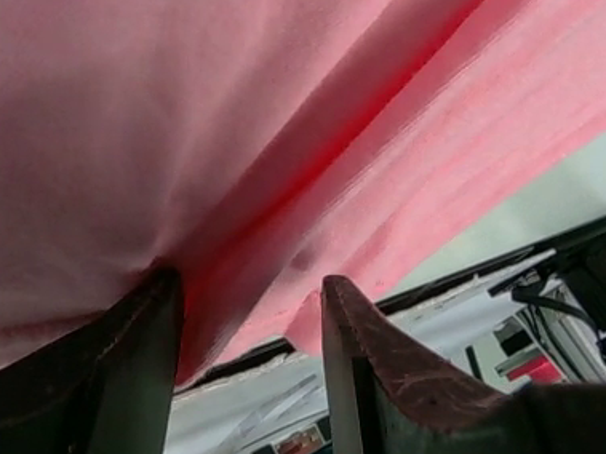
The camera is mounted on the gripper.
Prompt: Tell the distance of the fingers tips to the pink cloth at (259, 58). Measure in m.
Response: 0.065 meters

